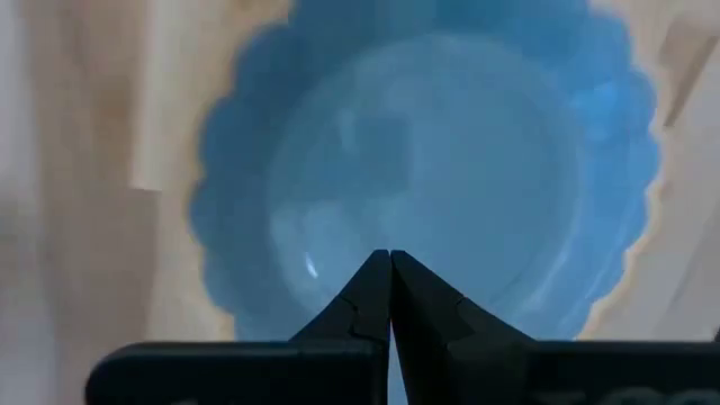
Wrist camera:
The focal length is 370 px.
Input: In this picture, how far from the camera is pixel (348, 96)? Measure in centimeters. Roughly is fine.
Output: Depth: 15 centimeters.
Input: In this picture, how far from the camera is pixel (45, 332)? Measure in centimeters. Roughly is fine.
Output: Depth: 16 centimeters.
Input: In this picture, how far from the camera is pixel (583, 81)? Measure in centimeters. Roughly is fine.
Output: Depth: 17 centimeters.
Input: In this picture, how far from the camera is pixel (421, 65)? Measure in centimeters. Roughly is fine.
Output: Depth: 15 centimeters.
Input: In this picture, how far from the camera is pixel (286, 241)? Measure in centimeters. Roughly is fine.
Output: Depth: 17 centimeters.
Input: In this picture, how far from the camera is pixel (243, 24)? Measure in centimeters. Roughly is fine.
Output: Depth: 14 centimeters.
